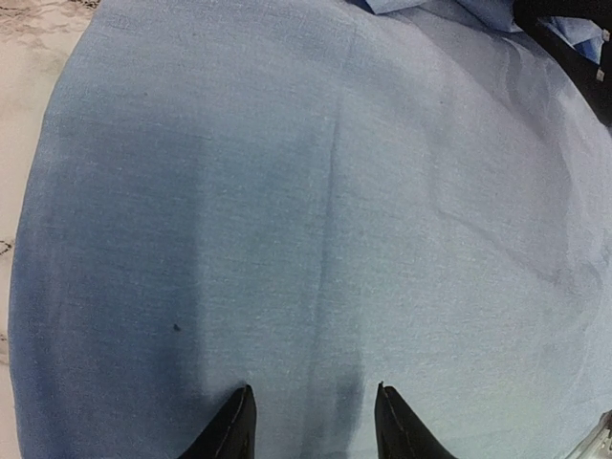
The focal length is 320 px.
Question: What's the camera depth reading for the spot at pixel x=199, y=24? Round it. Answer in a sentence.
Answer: Relative to the camera, the spot at pixel x=199, y=24 sits at a depth of 9 cm.

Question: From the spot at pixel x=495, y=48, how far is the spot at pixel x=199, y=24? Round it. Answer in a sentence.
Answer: A string stretched from the spot at pixel x=495, y=48 to the spot at pixel x=199, y=24 would measure 16 cm.

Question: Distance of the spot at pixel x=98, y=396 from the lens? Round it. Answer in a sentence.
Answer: In this image, the depth of the spot at pixel x=98, y=396 is roughly 8 cm.

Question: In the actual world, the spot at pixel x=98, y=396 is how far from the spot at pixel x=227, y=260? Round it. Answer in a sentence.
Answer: The segment joining the spot at pixel x=98, y=396 and the spot at pixel x=227, y=260 has a length of 6 cm.

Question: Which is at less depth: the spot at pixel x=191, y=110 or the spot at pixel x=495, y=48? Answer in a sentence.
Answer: Looking at the spot at pixel x=191, y=110 and the spot at pixel x=495, y=48, the camera sits closer to the spot at pixel x=191, y=110.

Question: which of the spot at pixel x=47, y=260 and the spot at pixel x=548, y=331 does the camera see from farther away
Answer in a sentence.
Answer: Of the spot at pixel x=47, y=260 and the spot at pixel x=548, y=331, the more remote from the camera is the spot at pixel x=548, y=331.

